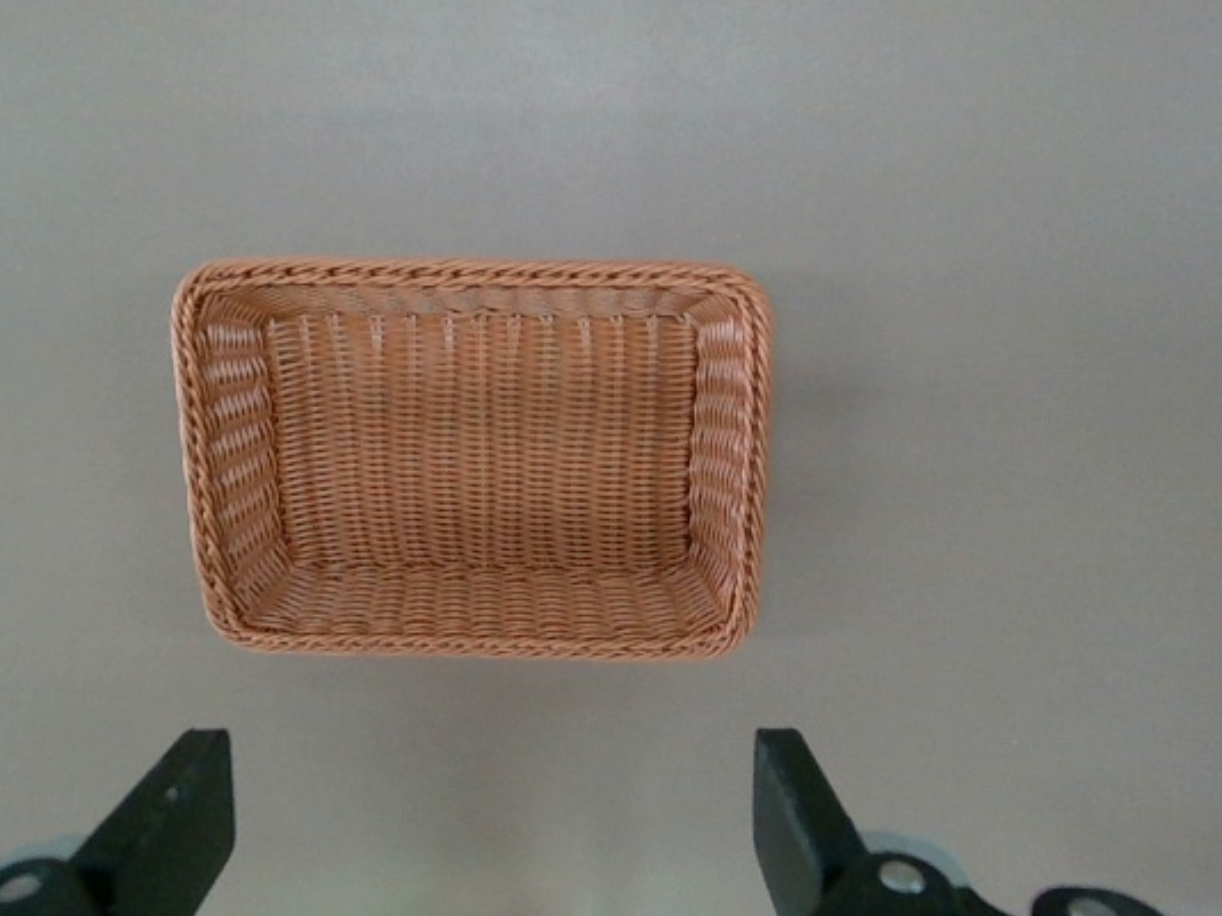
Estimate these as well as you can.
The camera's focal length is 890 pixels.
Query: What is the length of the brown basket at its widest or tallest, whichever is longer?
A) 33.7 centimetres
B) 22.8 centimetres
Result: A)
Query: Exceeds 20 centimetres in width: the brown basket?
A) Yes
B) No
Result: A)
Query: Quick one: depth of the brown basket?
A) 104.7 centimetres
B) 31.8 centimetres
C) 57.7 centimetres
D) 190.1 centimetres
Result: C)
